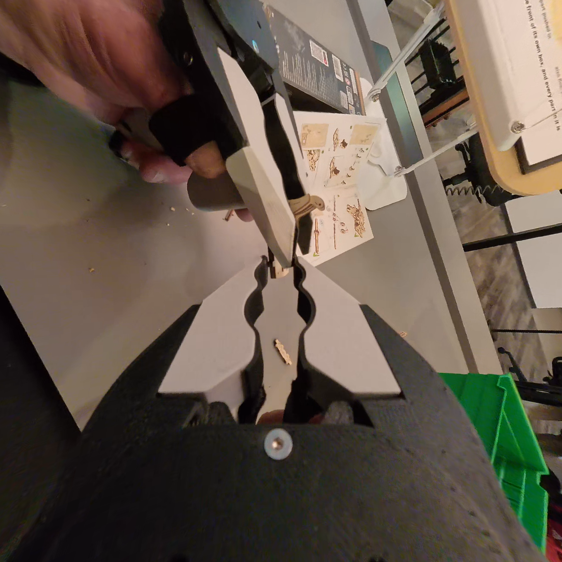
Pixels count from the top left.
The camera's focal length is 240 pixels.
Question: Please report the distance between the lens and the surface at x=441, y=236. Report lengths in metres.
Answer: 0.534 m

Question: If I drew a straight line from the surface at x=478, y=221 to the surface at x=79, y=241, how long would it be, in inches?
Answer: 149.3 in

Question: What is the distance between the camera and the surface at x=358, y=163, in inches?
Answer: 13.2 in

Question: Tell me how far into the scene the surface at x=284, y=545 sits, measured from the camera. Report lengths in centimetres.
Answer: 3.8 cm

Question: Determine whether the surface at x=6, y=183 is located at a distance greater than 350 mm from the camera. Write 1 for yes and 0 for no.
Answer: 0

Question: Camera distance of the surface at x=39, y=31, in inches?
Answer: 4.4 in

